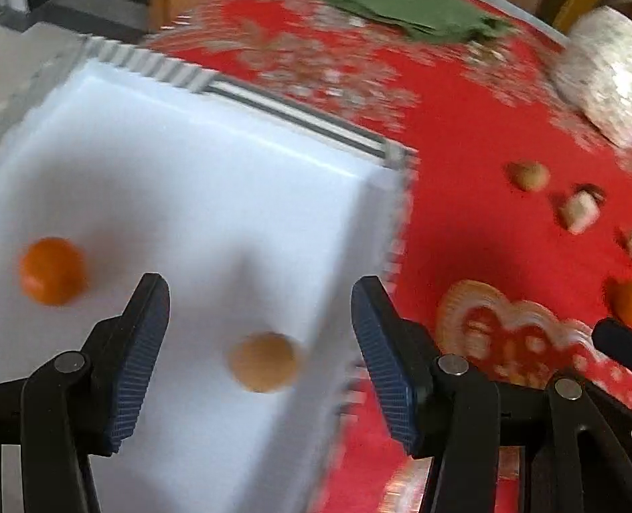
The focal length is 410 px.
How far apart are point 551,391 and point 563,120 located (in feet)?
1.300

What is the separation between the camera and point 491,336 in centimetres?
22.7

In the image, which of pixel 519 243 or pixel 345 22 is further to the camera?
pixel 345 22

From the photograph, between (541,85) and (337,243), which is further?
(541,85)

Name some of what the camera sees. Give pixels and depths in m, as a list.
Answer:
- pale tan fruit (264, 361): 0.164 m
- orange mandarin (51, 271): 0.153 m
- white tray (144, 125): 0.228 m
- red tablecloth (465, 125): 0.311 m

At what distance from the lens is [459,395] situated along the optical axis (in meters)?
0.077

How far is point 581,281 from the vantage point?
0.267m

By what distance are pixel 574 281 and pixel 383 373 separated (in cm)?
24.3

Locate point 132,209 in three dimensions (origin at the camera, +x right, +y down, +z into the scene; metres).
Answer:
(-0.097, -0.023, 0.202)

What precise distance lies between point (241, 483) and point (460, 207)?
8.33 inches

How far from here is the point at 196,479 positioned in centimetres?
15.4

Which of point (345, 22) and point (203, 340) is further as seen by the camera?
point (345, 22)

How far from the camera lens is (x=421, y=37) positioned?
358 mm

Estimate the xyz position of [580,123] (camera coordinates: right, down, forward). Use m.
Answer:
(0.302, -0.131, 0.376)

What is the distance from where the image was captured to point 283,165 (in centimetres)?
24.0

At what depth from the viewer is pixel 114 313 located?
17.6 cm

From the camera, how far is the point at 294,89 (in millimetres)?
280

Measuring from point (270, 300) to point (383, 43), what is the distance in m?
0.269
